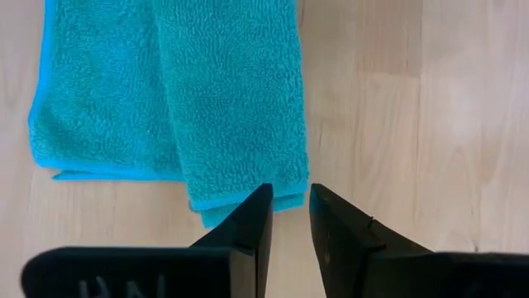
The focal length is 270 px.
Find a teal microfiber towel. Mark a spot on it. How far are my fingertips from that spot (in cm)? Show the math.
Where the fingertips would meet: at (291, 198), depth ≈ 11.0 cm
Teal microfiber towel: at (129, 94), depth ≈ 15.5 cm
Ahead = object depth - fingertip depth = 15.5 - 11.0 = 4.5 cm
Right of the fingertips ≈ -9.0 cm
Down from the fingertips ≈ -5.2 cm
Distance = √(ahead² + right² + down²) = √(4.5² + (-9.0)² + (-5.2)²) = 11.3 cm
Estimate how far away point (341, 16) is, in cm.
17.7
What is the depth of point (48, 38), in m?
0.152
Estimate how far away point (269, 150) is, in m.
0.142
